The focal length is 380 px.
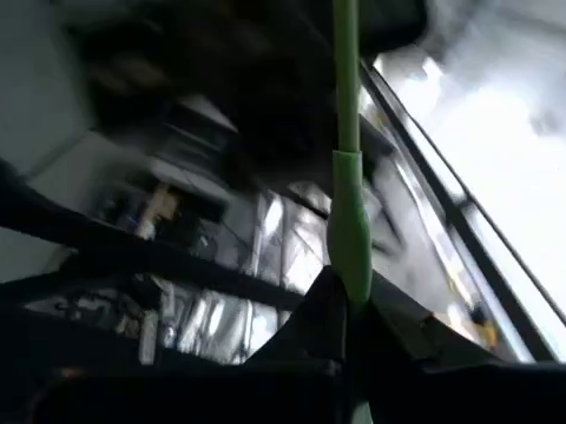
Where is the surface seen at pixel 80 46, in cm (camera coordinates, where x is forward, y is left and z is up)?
(20.1, 10.1, 8.4)

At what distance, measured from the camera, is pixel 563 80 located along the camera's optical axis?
96.05 inches

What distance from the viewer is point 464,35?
10.667 ft

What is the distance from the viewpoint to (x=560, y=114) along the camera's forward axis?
2.345m

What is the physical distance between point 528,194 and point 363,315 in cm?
273.4

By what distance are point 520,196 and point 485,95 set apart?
1.178 meters

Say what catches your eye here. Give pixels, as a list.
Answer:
- long green stem (344, 140)

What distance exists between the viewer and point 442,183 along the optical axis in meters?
1.999

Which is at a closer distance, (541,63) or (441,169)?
(441,169)

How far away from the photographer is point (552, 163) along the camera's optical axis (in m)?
2.262

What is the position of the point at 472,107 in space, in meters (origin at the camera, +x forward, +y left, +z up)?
(3.131, -1.621, 0.894)

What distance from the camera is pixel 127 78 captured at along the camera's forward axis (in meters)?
0.208

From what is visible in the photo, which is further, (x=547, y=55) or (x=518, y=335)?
(x=547, y=55)

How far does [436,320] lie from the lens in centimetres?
6.8

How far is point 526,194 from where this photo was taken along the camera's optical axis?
2338 millimetres

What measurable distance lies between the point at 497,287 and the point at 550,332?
28.0cm

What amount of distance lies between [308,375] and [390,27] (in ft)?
0.673

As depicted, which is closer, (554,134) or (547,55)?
(554,134)
